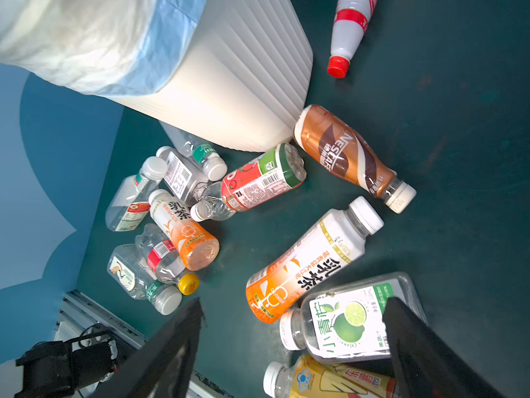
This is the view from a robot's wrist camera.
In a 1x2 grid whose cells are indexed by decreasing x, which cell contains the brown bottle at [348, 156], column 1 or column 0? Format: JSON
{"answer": "column 0"}

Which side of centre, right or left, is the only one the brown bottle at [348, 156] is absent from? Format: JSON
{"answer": "left"}

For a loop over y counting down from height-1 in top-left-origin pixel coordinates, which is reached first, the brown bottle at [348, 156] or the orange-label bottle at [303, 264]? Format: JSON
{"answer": "the orange-label bottle"}

